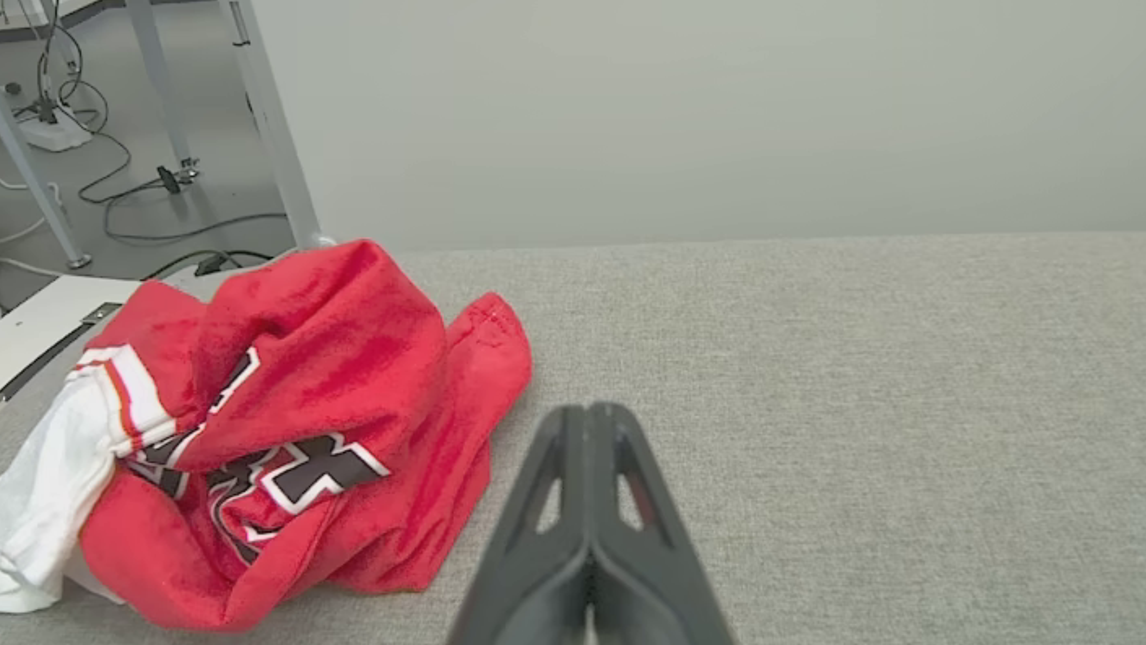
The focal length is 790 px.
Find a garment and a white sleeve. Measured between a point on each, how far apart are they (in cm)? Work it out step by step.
Garment: pixel (337, 400), depth ≈ 25.2 cm
White sleeve: pixel (56, 473), depth ≈ 25.9 cm
Difference across the image ≈ 9.9 cm
Depth difference = 25.9 - 25.2 = 0.7 cm
Straight-line distance = sqrt(difference across the image^2 + depth difference^2) = sqrt(9.9^2 + 0.7^2) = 9.9 cm
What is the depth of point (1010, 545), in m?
0.259
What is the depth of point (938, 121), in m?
0.604
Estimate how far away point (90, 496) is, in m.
0.246
